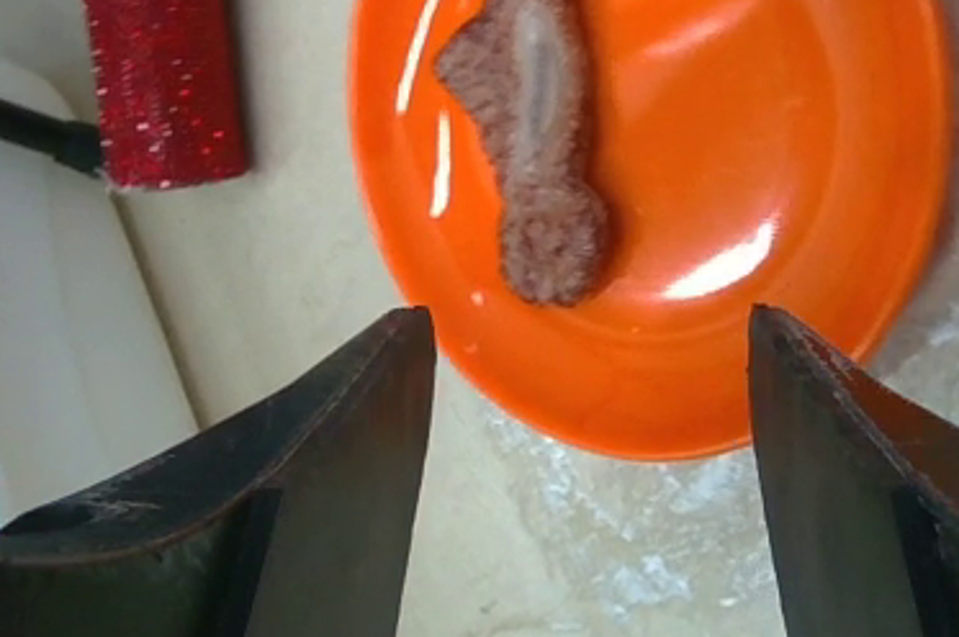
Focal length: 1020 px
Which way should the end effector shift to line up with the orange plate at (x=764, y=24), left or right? Right
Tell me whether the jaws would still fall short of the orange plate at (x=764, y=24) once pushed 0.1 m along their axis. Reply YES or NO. NO
